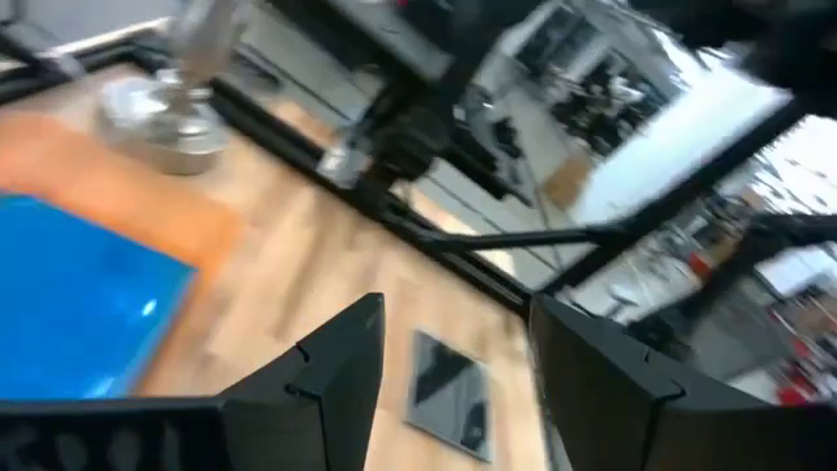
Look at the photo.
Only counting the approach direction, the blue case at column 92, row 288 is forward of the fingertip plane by 181 mm.
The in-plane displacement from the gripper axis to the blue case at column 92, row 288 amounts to 254 mm to the left and 84 mm down.
